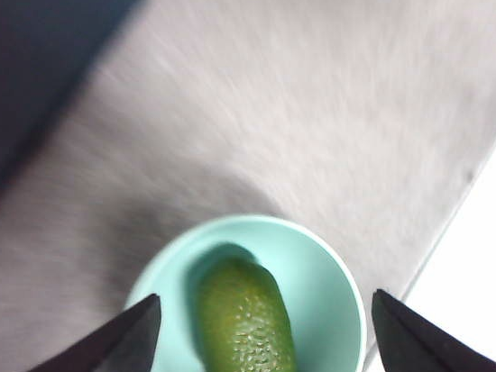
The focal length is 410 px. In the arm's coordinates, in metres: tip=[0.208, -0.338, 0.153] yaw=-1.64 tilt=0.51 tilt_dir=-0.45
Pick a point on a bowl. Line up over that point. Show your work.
Bowl: at (325, 305)
Going straight down, the gripper lands at: (235, 282)
Gap right in the picture ≈ 0.052 m
Gap up in the picture ≈ -0.014 m
Picture right, in the arm's axes = (cos(yaw), sin(yaw)) = (cos(-1.64), sin(-1.64)) = (-0.069, -0.998)
Picture up, in the arm's axes = (-sin(yaw), cos(yaw)) = (0.998, -0.069)
Move = gap right × picture right + gap up × picture up = 0.052 × (-0.069, -0.998) + (-0.014) × (0.998, -0.069) = (-0.018, -0.051) m
New position = tip + move = (0.208, -0.338) + (-0.018, -0.051) = (0.190, -0.389) m
Length of the move = √((-0.018)² + (-0.051)²) = 0.054 m
Lined up to begin with (within 0.02 m)? 0.054 ≥ 0.02, so no
